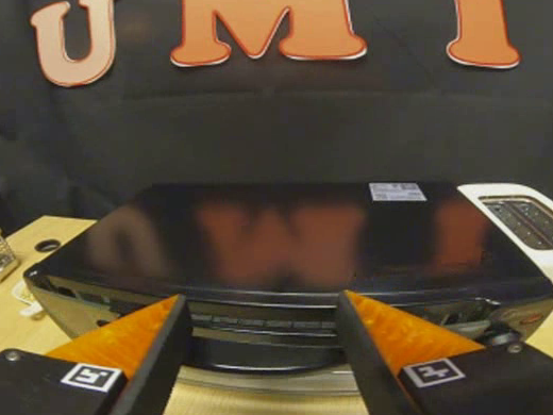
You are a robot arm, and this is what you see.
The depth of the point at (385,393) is 85 millimeters.
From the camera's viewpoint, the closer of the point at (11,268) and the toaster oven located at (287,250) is the toaster oven located at (287,250).
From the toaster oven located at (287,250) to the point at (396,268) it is 77 millimeters.
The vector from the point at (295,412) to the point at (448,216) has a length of 257 millimeters.
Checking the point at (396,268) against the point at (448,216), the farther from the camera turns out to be the point at (448,216).
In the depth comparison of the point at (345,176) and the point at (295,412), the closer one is the point at (295,412).
